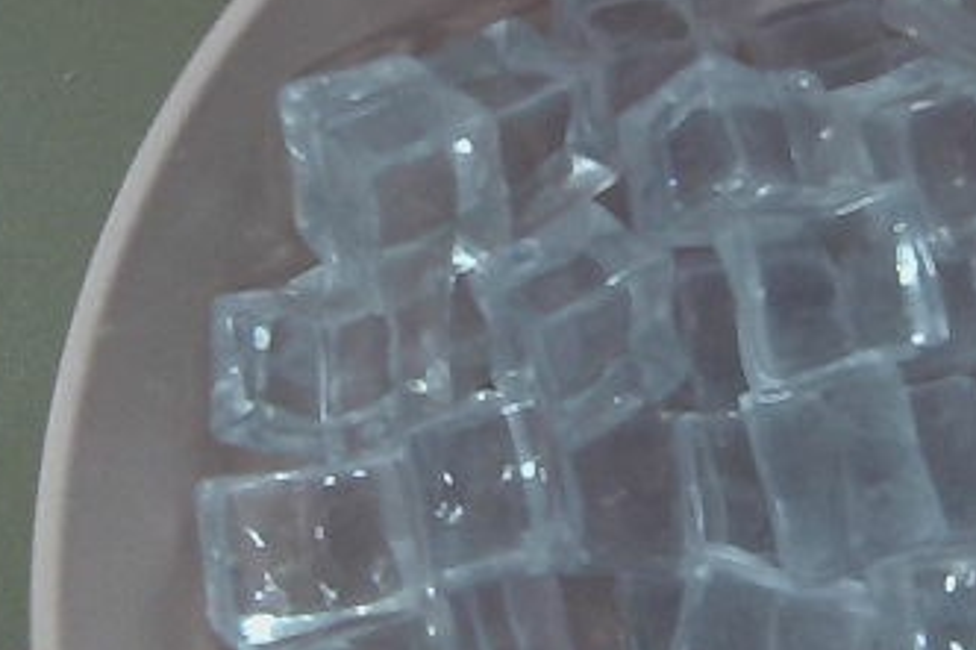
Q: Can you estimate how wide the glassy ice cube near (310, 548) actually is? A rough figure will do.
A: 0.03 metres
